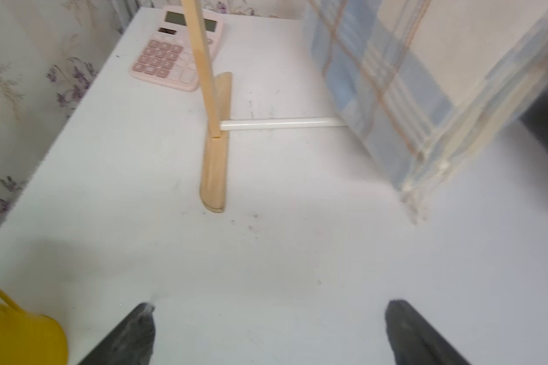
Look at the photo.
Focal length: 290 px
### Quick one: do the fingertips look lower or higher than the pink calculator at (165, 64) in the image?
lower

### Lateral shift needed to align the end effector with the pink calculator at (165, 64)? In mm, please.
left by 173

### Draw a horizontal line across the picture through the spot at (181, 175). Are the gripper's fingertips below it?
yes

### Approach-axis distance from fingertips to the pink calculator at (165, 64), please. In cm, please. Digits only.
40.8

